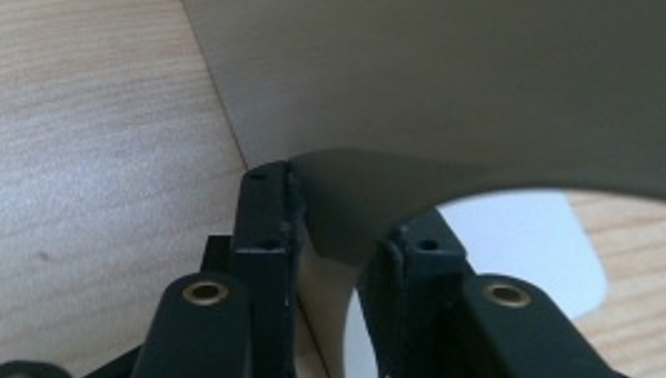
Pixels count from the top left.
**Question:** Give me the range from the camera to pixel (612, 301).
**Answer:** around 15.7 cm

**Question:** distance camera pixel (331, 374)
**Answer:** around 11.3 cm

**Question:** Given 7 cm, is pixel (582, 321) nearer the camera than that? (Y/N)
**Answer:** N

